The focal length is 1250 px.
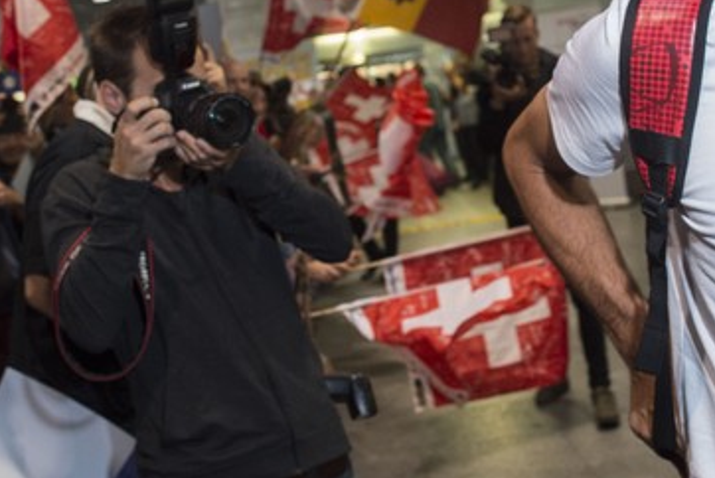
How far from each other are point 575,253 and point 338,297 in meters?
8.37

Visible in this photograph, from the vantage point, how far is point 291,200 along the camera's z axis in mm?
2539

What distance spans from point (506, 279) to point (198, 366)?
1523 mm

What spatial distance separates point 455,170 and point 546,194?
1638 cm

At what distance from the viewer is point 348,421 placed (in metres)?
6.46

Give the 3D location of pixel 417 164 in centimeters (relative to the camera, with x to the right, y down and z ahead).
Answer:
(38, -47, 795)

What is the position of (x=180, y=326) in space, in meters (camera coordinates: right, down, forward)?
(-0.34, 0.17, 2.44)

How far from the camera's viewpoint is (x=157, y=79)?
2659 mm

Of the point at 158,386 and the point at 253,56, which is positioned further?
the point at 253,56

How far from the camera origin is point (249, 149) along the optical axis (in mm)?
2514

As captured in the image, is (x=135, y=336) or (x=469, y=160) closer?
(x=135, y=336)

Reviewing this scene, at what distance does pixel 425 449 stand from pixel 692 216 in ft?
14.1

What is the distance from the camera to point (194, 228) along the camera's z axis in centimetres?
251

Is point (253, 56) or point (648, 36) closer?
point (648, 36)

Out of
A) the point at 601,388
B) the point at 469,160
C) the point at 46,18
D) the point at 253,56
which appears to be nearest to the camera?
the point at 46,18

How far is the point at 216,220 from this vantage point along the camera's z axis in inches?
99.9

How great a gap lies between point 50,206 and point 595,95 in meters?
1.26

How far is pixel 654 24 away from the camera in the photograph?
64.8 inches

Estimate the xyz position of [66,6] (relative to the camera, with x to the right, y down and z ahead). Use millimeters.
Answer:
(-1099, -875, 4685)

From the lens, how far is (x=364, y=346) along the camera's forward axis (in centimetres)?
819

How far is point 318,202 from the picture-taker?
264 cm

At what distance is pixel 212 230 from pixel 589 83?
3.28ft

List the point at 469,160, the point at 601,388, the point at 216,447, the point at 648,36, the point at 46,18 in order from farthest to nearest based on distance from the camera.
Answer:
1. the point at 469,160
2. the point at 601,388
3. the point at 46,18
4. the point at 216,447
5. the point at 648,36
